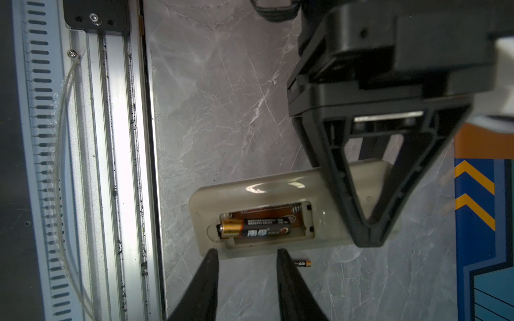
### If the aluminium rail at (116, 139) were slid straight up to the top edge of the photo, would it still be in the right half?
No

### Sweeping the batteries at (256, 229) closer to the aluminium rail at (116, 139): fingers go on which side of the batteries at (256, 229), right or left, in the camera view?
Right

